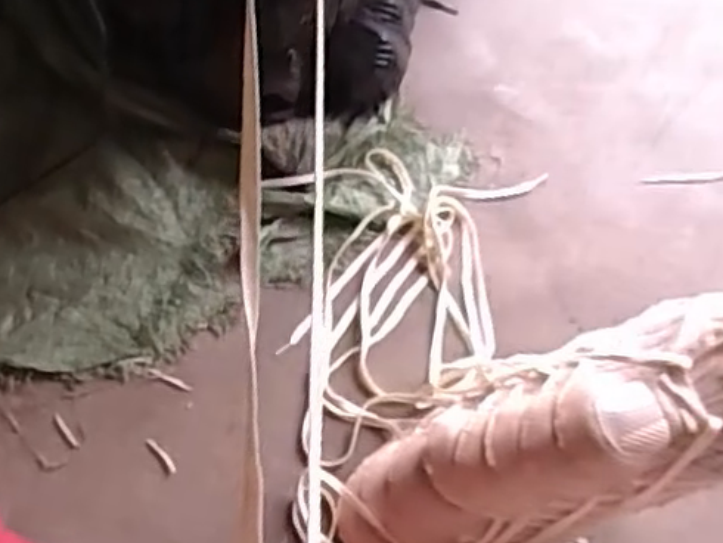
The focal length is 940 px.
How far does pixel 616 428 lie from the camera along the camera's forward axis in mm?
778

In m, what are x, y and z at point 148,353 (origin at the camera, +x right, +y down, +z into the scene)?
(-0.214, 0.082, 0.920)

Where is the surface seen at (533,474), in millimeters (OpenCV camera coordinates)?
(134, 166, 813)

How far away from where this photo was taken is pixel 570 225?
1.096 m

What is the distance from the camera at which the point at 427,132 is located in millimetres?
1082

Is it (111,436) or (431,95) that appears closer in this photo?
(111,436)

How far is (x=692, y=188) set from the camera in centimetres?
114.4

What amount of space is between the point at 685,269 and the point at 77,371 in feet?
2.176

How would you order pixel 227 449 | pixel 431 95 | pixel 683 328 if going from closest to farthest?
pixel 683 328 → pixel 227 449 → pixel 431 95

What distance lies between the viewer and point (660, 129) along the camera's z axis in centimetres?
116.6

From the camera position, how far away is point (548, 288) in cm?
106.5

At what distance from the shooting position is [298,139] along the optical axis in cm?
99.5

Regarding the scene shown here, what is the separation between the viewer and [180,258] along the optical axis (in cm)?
96.3

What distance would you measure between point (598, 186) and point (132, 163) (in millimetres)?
521

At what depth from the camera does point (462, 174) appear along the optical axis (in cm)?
107.8

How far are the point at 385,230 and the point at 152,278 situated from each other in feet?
0.837

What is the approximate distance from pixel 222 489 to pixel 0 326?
0.269m

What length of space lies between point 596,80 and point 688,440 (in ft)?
1.688

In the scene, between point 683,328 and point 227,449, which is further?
point 227,449

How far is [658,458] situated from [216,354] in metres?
0.405

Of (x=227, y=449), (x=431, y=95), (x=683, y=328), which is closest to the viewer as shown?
(x=683, y=328)

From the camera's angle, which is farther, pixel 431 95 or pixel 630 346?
pixel 431 95

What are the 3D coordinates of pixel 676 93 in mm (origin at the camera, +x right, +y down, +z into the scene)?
(359, -210, 1193)
